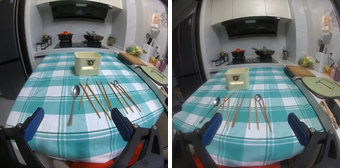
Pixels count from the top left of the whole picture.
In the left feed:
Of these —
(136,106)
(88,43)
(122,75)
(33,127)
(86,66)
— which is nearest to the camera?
(33,127)

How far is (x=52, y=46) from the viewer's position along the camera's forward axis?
1.015m

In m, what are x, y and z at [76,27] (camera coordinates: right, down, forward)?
(-0.108, -1.007, 1.159)

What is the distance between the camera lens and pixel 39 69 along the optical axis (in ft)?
1.848

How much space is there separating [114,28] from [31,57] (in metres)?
1.428

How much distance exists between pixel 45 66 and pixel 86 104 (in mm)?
489

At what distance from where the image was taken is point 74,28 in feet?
3.834

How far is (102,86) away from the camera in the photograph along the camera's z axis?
0.435 metres

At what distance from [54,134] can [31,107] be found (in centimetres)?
16.7

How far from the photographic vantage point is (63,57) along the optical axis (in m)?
0.778

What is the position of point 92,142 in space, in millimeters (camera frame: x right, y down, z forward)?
(31, 183, 199)

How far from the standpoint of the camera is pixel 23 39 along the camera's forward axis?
59.6cm

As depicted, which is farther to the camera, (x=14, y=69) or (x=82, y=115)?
(x=14, y=69)

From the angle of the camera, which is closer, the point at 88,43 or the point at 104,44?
the point at 88,43

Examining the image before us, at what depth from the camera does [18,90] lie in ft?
3.261

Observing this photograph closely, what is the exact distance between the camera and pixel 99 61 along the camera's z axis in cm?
46.5

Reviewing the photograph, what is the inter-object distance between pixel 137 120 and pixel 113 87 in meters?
0.235
